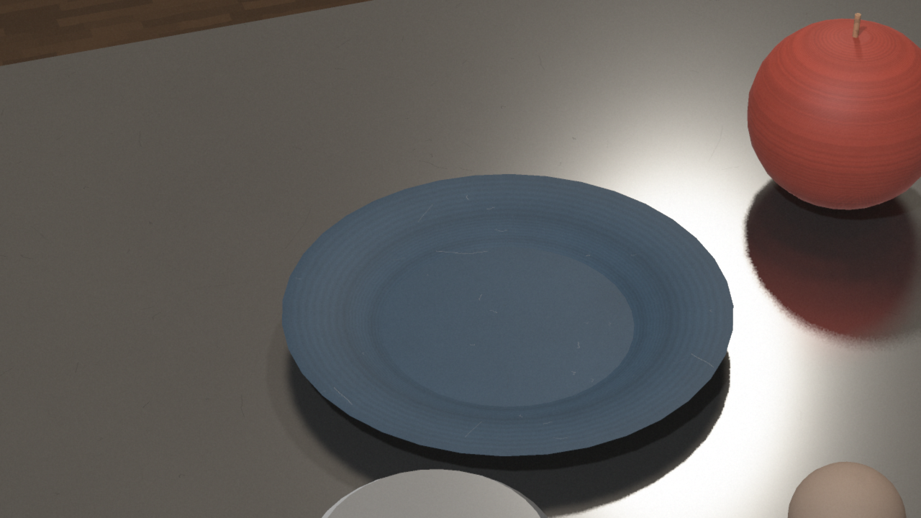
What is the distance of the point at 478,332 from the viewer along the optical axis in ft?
2.62

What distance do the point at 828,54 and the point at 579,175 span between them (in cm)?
12.5

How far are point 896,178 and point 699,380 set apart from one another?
0.14 meters

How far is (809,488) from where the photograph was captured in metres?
0.68

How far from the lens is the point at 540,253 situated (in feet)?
2.75

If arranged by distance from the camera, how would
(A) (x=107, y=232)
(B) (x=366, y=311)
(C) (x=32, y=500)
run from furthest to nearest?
(A) (x=107, y=232) > (B) (x=366, y=311) > (C) (x=32, y=500)

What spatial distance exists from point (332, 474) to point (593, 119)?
0.847 ft

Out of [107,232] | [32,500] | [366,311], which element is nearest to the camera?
[32,500]

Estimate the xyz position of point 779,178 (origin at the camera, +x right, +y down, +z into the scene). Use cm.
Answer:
(13.4, -3.4, 85.0)

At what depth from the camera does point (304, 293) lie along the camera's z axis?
2.637 ft

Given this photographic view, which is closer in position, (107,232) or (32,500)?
(32,500)

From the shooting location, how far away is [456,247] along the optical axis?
0.84 metres

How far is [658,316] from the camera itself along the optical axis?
79.8 cm

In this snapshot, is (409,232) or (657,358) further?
(409,232)

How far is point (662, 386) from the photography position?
75.8cm

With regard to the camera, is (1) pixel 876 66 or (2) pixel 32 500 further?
(1) pixel 876 66

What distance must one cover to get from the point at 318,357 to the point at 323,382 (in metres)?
0.02

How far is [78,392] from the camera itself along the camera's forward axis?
778 millimetres

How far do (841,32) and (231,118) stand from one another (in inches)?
11.02

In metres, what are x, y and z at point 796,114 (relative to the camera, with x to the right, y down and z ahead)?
(0.137, -0.059, 0.826)

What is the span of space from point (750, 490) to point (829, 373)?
0.07m

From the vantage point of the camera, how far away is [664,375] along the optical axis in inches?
30.09

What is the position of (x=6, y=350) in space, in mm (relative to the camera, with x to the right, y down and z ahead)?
(-179, 36, 798)
